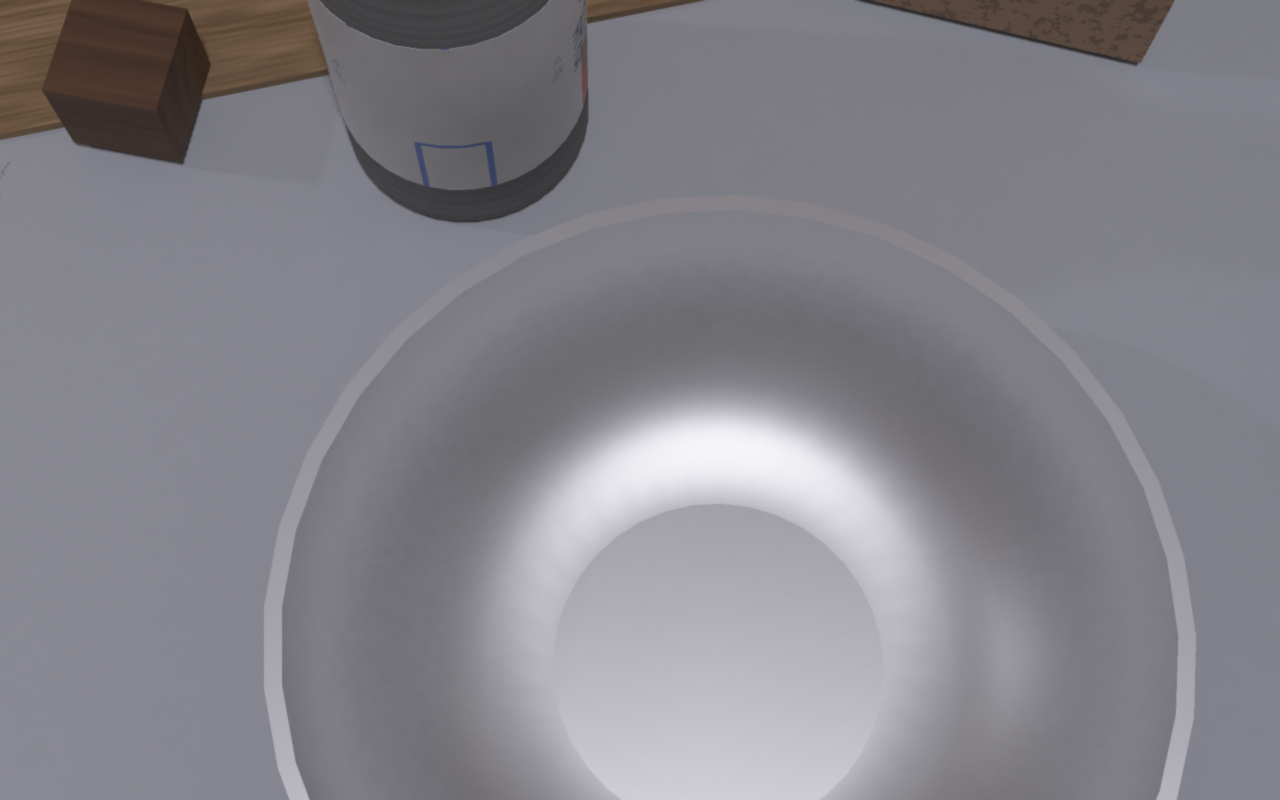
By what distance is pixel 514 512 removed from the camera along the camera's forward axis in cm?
36.1

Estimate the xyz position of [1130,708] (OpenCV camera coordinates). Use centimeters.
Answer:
(8.5, 5.4, 32.9)

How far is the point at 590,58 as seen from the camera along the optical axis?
400 millimetres

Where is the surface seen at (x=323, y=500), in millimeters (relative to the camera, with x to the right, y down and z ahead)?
(-55, 18, 331)

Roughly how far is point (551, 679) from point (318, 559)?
0.052 m

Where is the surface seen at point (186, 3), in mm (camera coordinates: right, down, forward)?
(-96, -84, 400)

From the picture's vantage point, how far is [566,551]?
14.25 inches

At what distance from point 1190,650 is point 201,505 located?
0.186m

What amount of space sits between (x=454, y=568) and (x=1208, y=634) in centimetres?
14.5

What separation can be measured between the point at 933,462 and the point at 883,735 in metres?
0.052

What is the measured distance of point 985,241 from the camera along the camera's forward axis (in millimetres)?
388

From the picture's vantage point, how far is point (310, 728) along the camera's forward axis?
32.2 cm

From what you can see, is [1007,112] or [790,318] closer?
[790,318]

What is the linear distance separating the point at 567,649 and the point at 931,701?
0.069 meters

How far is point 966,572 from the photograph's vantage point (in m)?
0.358

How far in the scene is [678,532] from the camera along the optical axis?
36.4 centimetres

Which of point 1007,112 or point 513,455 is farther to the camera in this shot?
point 1007,112

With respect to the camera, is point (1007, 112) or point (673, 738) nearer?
point (673, 738)

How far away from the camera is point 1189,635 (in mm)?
319

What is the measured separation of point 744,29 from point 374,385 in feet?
0.408

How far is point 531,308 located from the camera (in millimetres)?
351
